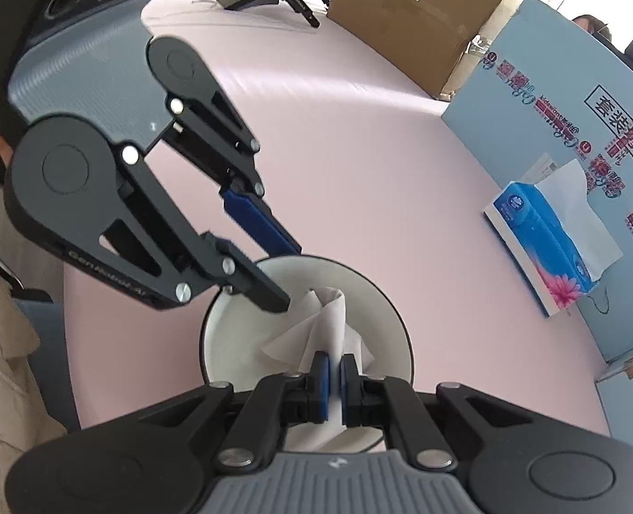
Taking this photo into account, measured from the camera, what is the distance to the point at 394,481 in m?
0.045

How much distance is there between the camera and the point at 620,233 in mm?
283

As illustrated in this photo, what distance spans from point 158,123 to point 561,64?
0.462 meters

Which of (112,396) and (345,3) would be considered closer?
(112,396)

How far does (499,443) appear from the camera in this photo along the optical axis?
5.0 centimetres

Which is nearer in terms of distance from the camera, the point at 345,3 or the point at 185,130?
the point at 185,130

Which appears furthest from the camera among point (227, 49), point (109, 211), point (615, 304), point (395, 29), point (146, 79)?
point (395, 29)

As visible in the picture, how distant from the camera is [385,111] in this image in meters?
0.436

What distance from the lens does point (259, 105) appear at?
0.350 meters

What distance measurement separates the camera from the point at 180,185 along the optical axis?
253mm

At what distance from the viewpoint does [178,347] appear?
0.618 ft

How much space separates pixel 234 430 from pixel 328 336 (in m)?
0.074

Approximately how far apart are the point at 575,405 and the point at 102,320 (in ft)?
1.404

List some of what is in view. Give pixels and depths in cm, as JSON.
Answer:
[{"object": "bowl", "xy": [228, 331], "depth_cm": 14.5}, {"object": "brown carton", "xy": [423, 22], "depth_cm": 48.9}, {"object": "blue tissue box", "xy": [546, 254], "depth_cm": 29.7}, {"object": "light-blue cardboard wall", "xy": [605, 136], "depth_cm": 27.6}]

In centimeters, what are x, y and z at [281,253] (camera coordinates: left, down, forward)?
(1.8, -0.2, 17.8)

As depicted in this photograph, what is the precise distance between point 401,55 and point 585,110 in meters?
0.379

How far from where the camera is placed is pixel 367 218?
297 mm

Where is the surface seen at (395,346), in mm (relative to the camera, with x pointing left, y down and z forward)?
(-39, 44, 158)
